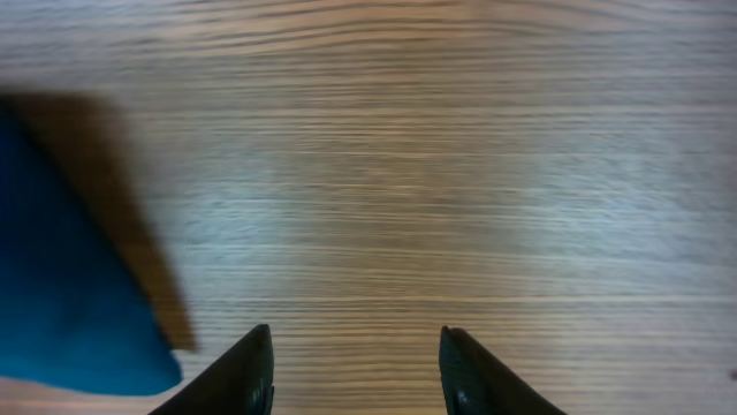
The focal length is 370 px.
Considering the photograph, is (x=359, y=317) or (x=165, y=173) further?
(x=359, y=317)

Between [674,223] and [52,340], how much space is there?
0.910 ft

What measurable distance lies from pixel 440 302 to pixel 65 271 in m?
0.17

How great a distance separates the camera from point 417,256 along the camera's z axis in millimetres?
174

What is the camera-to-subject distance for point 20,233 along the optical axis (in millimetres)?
141

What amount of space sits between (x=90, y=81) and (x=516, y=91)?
15.5 cm

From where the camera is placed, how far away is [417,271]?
0.586 ft

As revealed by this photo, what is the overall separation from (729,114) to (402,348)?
0.574 feet

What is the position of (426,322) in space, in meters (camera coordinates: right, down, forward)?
(0.033, 0.061, 0.197)

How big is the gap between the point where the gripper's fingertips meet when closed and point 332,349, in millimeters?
130

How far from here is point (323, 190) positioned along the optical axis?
15.7cm

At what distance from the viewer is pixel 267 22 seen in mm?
123

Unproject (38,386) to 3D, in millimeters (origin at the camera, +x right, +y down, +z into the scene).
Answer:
(-225, 124, 255)

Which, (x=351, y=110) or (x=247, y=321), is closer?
(x=351, y=110)

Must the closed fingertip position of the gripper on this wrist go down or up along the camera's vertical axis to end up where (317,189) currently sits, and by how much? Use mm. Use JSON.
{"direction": "up", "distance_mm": 42}

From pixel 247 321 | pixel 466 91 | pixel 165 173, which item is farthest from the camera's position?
pixel 247 321

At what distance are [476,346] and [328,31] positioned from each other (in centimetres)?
10.4

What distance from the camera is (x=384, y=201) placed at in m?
0.16

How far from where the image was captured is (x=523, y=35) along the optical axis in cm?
12.1

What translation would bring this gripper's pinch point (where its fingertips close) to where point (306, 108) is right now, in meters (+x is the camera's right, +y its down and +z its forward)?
(-0.021, -0.071, 0.043)

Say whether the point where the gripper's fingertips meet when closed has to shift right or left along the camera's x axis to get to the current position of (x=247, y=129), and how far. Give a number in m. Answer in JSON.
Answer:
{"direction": "left", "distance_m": 0.045}

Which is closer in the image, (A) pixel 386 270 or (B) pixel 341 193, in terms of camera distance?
(B) pixel 341 193

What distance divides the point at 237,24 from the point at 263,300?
13.1 centimetres

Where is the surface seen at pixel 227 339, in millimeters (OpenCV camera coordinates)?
(-79, 77, 215)

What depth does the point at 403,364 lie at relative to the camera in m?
0.22

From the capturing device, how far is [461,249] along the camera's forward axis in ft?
0.56

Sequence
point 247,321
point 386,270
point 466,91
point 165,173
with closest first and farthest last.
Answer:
point 466,91 → point 165,173 → point 386,270 → point 247,321
